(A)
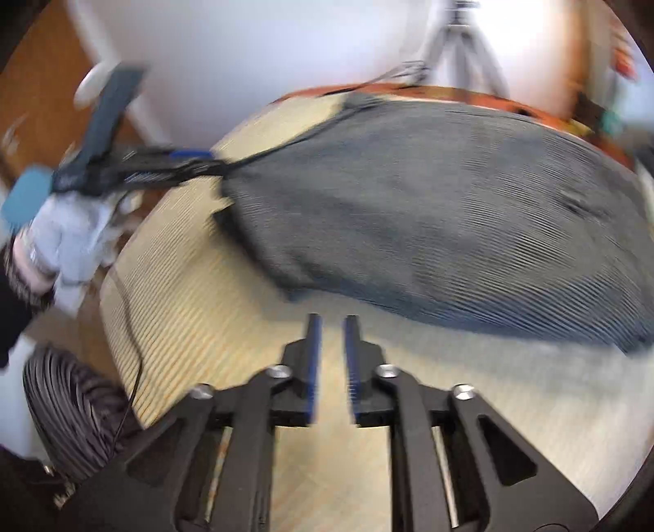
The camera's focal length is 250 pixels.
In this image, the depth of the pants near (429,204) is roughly 15.9 cm.
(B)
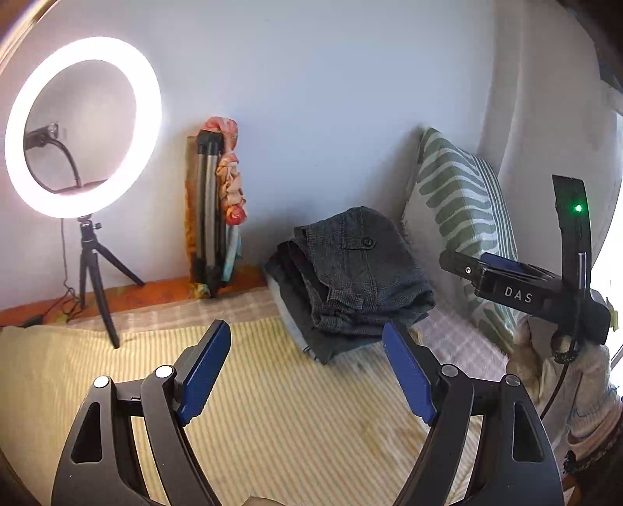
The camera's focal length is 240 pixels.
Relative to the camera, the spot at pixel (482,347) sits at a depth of 40.4 cm.
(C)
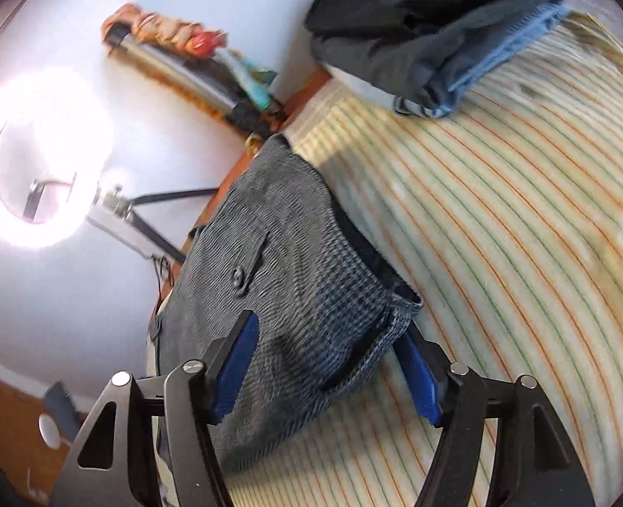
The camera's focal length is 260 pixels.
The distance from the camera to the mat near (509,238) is 7.9 cm.
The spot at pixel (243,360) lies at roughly 9.8 cm from the camera.
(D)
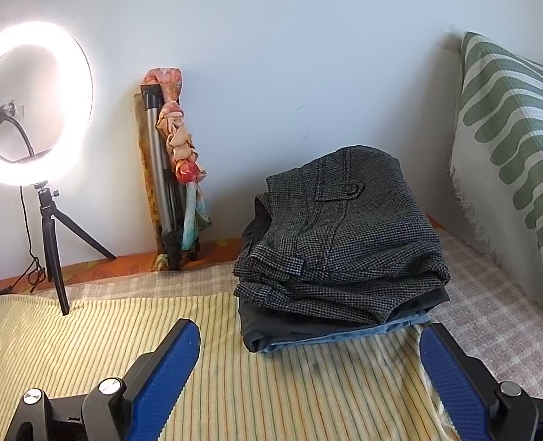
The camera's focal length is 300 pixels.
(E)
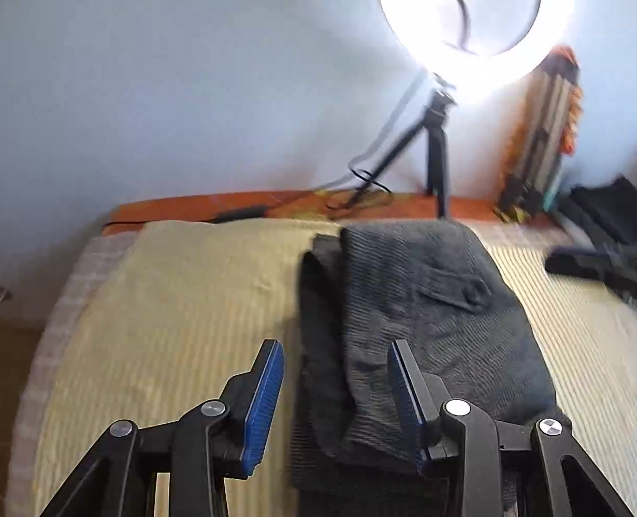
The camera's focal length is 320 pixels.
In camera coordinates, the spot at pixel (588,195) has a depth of 41.5 cm.
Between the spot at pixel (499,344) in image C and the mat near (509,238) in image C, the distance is 4.1 cm.
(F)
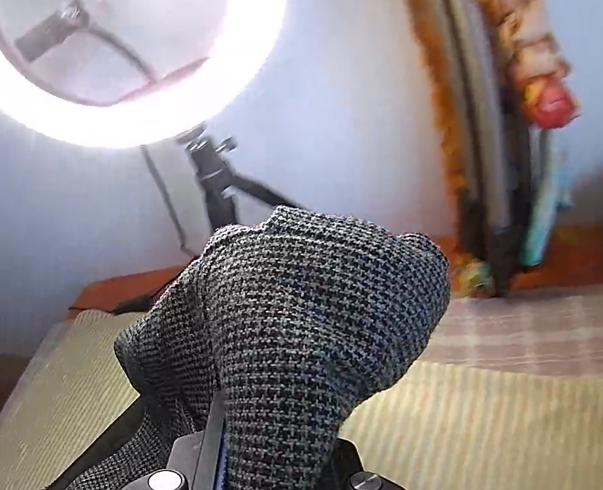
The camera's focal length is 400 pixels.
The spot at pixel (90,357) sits 43.9 cm from the camera.
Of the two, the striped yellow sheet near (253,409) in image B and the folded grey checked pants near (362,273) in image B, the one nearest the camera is the striped yellow sheet.
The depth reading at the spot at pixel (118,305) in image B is 34.4 cm.
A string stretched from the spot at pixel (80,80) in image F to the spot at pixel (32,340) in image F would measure 99.3 cm.
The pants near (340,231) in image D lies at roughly 29.8 cm from the camera.
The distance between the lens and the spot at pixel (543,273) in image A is 10.5 cm.
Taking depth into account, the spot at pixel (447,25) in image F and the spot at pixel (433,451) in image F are 26.3 cm apart.
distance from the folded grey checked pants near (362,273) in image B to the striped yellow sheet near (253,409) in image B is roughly 25.2 cm
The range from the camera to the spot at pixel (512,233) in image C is 7.8 cm.
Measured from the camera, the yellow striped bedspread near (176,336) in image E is 24.2 cm away.
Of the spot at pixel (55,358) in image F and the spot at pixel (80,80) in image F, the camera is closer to the spot at pixel (80,80) in image F.
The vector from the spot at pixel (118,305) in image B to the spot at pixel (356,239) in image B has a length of 47.1 cm.
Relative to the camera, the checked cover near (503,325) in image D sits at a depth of 29.0 cm.
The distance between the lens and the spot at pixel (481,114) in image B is 64.6 cm.
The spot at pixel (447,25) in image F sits 20.8 cm from the camera.
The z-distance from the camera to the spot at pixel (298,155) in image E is 42.0 cm.
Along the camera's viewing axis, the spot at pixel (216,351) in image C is 8.7 cm out.
